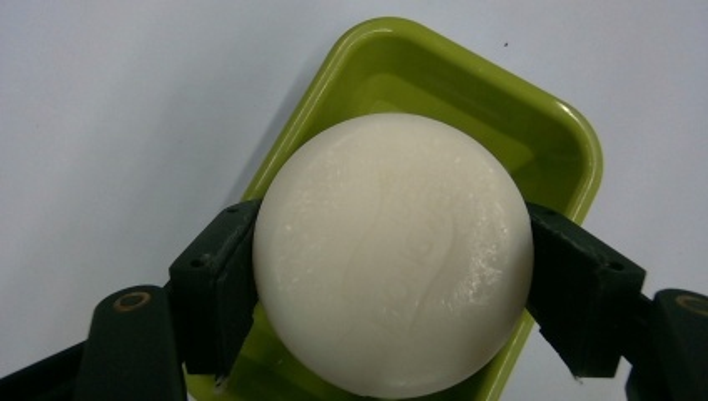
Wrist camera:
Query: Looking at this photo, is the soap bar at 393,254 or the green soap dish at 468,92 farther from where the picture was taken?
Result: The green soap dish
